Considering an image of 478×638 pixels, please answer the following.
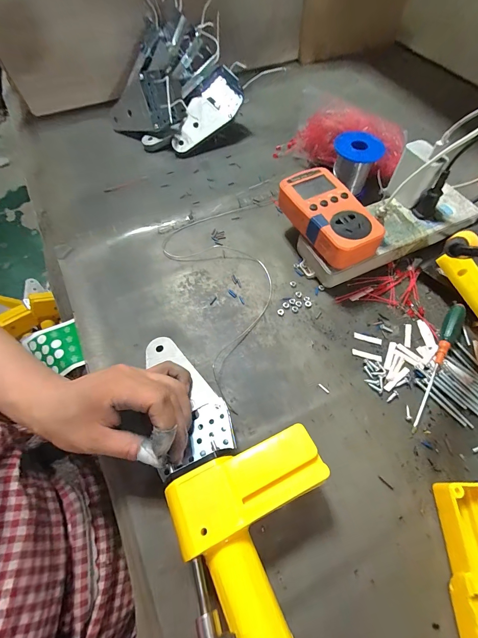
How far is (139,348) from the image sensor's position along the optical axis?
316 mm

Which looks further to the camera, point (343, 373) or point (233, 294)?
point (233, 294)

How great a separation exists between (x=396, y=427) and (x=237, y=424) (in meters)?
0.149

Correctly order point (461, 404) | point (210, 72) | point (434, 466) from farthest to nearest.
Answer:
point (210, 72) → point (461, 404) → point (434, 466)

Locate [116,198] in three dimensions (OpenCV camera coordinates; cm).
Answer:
(-17.2, -17.0, 43.0)

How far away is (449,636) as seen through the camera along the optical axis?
183 mm

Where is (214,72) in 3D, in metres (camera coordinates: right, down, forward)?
(-0.036, -0.383, 0.471)

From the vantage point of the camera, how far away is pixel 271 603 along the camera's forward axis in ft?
0.549

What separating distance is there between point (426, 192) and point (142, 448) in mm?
401

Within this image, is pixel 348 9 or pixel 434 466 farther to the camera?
pixel 348 9

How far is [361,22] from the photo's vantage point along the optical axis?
0.654 m

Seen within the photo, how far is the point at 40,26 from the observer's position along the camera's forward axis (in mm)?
448

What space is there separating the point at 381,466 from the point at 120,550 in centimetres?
26.7

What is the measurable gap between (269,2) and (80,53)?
33.6 centimetres

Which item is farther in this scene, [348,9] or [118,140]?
[348,9]

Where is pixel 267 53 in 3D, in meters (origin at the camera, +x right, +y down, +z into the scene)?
(0.067, -0.575, 0.652)

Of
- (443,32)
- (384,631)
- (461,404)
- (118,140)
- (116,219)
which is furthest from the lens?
(443,32)

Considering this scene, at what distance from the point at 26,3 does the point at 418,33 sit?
0.713 m

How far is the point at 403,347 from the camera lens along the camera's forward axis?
0.958 feet

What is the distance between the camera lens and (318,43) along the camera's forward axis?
67.4 cm

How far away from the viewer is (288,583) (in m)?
0.203

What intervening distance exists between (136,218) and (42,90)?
0.373 meters

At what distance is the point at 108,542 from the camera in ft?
0.888
